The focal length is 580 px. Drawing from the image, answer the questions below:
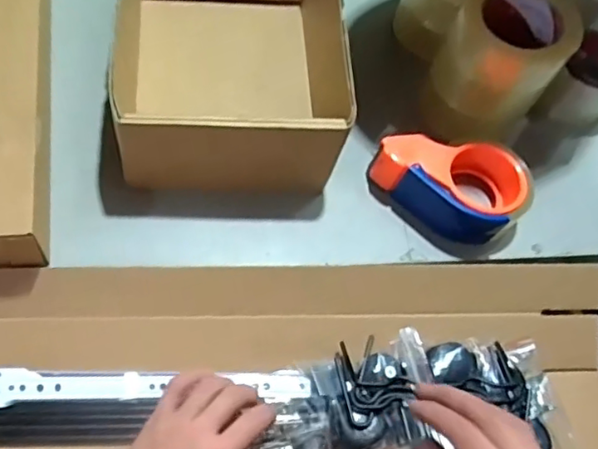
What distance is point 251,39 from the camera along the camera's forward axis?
714 millimetres

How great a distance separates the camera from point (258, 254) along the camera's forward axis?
572 mm

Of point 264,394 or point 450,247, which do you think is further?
point 450,247

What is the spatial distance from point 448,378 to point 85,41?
52.5 centimetres

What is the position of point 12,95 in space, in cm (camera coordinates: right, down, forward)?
(-27.5, -12.5, 53.4)

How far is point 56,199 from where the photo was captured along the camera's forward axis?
0.552m

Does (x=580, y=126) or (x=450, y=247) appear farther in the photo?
(x=580, y=126)

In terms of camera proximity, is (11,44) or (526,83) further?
(526,83)

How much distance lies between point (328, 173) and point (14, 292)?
12.71 inches

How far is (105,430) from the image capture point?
1.623 feet

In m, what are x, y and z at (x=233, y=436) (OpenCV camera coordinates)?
(-0.053, 0.171, 0.454)

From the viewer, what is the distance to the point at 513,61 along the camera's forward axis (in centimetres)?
61.8

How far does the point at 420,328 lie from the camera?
1.945ft

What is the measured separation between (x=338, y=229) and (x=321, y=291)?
0.253 feet

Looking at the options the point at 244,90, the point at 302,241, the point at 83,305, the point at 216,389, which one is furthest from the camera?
the point at 244,90

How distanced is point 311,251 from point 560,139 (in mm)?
329

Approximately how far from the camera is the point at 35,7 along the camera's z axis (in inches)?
23.34

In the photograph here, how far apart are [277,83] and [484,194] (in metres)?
0.255

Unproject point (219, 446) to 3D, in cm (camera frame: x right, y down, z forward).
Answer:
(-6.2, 17.5, 44.0)

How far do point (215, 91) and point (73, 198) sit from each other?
0.691ft

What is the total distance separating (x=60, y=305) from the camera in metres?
0.523

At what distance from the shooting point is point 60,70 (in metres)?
0.635

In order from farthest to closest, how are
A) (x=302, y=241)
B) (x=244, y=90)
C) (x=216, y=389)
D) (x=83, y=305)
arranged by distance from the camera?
(x=244, y=90) → (x=302, y=241) → (x=83, y=305) → (x=216, y=389)
